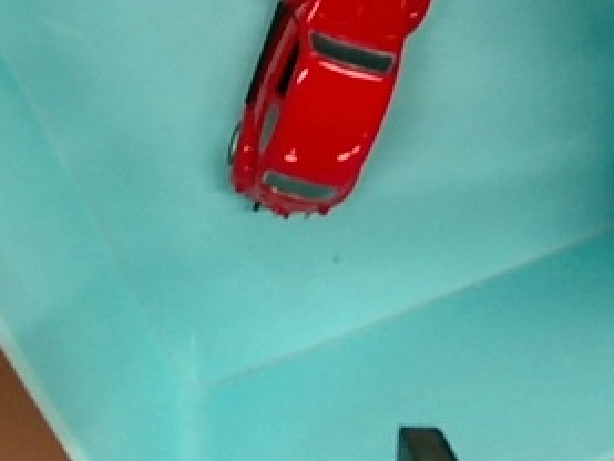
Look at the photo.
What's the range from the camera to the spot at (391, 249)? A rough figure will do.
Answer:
Approx. 35 cm
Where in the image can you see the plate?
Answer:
Not in this picture
